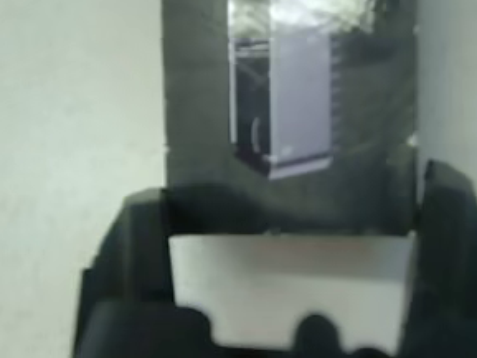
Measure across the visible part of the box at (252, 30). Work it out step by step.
Real size: about 5.7 cm
Endpoints: (164, 30), (415, 30)
Size in the image = 415 - 164 = 251 px
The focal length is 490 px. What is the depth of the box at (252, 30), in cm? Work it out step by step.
Distance from the camera = focal length * real size / size in the image = 490 * 5.7 / 251 = 11.1 cm
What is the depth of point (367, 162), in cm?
10.7
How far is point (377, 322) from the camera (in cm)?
16.0
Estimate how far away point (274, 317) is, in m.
0.164
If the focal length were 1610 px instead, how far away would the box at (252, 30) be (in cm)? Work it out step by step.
Distance from the camera = focal length * real size / size in the image = 1610 * 5.7 / 251 = 36.6 cm
